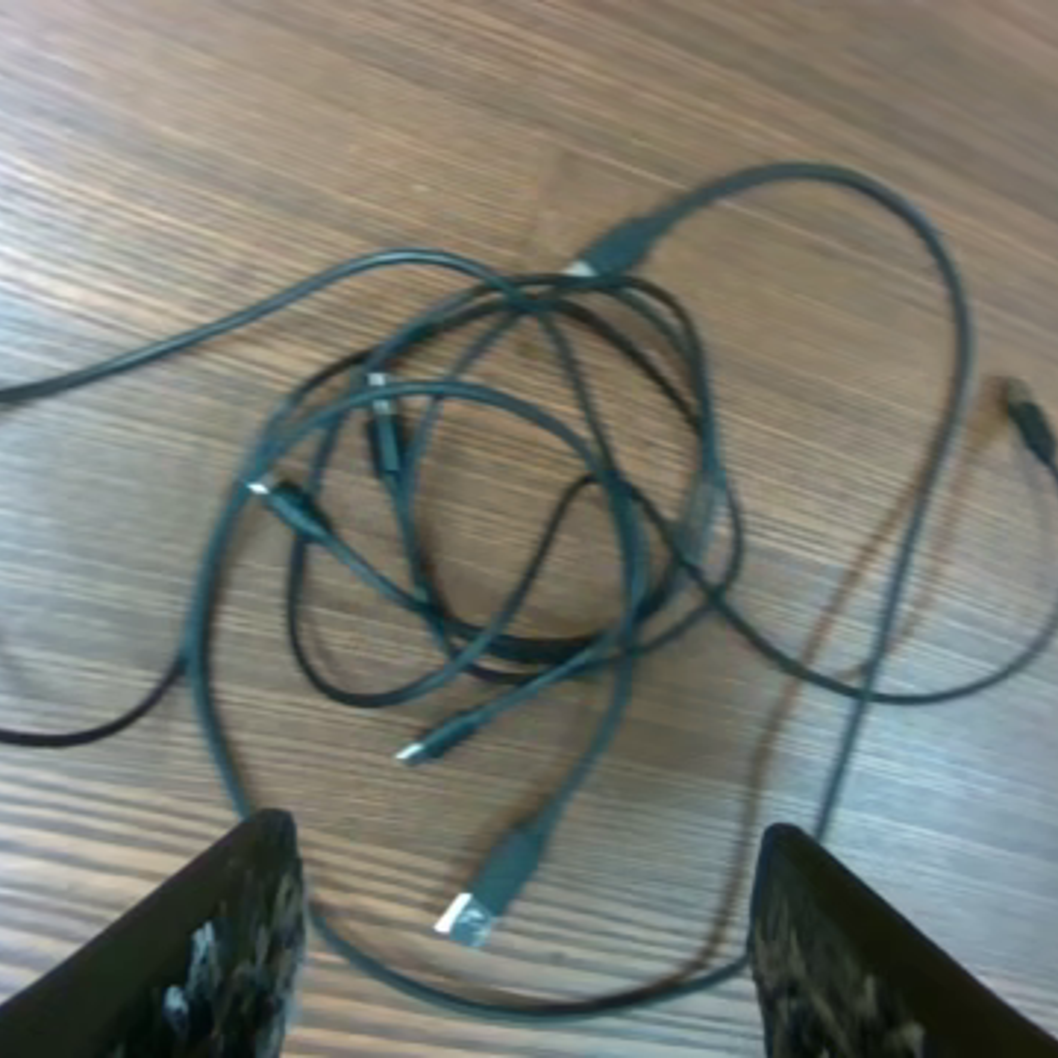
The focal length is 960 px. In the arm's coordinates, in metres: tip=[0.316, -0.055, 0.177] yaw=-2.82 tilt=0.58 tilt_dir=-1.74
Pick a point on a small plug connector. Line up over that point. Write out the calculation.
Small plug connector: pixel (515, 856)
Spot straight below the gripper: (342, 672)
Offset right in the picture ≈ 0.052 m
Offset up in the picture ≈ -0.056 m
Picture right, in the arm's axes = (cos(yaw), sin(yaw)) = (cos(-2.82), sin(-2.82)) = (-0.949, -0.316)
Picture up, in the arm's axes = (-sin(yaw), cos(yaw)) = (0.316, -0.949)
Move = offset right · picture right + offset up · picture up = 0.052 · (-0.949, -0.316) + (-0.056) · (0.316, -0.949) = (-0.067, 0.037) m
Goal = tip + move = (0.316, -0.055) + (-0.067, 0.037) = (0.249, -0.018) m
Length of the move = √((-0.067)² + 0.037²) = 0.077 m
Lined up already (within 0.02 m)? 0.077 ≥ 0.02, so no
